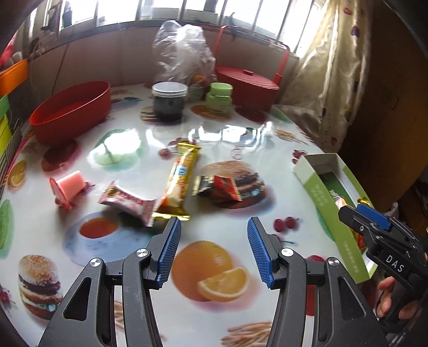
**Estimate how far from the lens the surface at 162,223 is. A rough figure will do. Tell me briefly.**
171 millimetres from the camera.

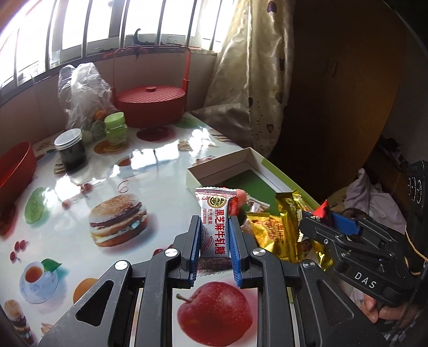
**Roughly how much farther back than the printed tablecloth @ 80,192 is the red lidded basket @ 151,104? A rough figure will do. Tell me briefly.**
It's 142 millimetres farther away.

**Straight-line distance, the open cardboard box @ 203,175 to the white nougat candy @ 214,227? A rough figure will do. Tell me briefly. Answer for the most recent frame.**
My estimate is 175 millimetres.

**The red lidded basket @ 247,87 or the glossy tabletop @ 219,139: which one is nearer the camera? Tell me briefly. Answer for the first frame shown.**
The glossy tabletop sits closer.

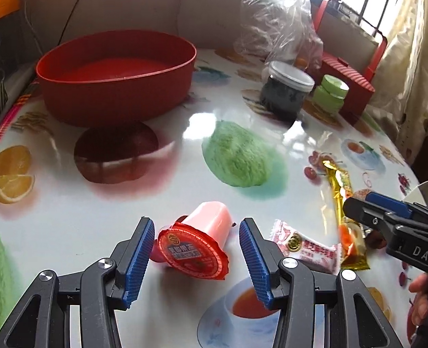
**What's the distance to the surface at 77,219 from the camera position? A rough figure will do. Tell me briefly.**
The surface at 77,219 sits about 128 millimetres away.

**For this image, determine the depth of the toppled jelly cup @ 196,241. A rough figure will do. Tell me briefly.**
I'd estimate 104 millimetres.

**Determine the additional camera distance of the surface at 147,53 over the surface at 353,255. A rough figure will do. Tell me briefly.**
156 millimetres behind.

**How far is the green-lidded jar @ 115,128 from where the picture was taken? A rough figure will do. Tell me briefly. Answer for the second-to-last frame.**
The camera is 304 millimetres from the green-lidded jar @ 115,128.

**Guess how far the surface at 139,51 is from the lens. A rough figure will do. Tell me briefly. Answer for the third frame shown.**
293 millimetres.

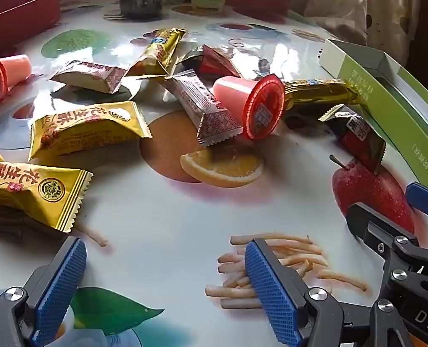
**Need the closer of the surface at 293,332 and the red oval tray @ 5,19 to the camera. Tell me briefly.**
the surface at 293,332

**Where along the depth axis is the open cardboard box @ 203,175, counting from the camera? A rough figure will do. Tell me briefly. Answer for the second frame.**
Roughly 280 millimetres from the viewpoint.

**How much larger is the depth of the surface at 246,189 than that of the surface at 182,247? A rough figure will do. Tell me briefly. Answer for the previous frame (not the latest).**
That's about 72 millimetres.

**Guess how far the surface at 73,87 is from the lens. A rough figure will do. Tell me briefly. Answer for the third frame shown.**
145 millimetres or so.

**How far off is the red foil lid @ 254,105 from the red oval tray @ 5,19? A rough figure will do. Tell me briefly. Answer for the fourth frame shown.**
My estimate is 341 millimetres.

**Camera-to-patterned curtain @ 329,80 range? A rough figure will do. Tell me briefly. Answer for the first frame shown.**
Somewhere near 469 millimetres.

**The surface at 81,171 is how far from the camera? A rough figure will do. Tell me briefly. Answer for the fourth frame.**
131 millimetres, roughly.

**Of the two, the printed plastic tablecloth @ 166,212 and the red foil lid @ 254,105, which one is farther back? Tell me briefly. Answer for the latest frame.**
The red foil lid is the more distant one.

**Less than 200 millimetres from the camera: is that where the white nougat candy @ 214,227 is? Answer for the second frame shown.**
Yes.

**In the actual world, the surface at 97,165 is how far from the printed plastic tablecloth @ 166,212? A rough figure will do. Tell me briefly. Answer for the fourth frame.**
About 54 millimetres.

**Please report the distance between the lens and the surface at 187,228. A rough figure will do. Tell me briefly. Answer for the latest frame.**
Close to 131 millimetres.

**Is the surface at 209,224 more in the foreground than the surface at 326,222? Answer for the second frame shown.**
Yes.

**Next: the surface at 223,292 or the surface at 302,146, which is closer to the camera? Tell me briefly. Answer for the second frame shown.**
The surface at 223,292.

